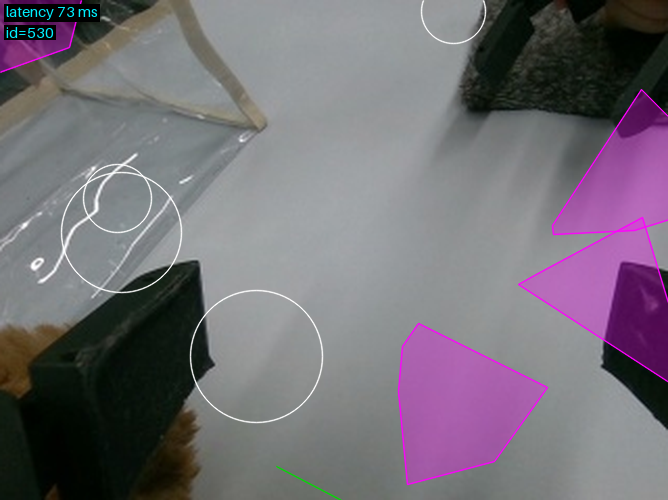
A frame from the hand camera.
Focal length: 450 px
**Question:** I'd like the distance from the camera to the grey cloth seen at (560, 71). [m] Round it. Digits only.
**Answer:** 0.29

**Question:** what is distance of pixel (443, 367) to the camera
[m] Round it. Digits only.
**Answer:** 0.20

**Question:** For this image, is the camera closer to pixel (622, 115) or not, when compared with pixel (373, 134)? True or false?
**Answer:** True

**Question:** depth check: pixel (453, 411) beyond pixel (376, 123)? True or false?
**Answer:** False

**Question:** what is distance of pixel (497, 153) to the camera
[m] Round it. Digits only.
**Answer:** 0.27

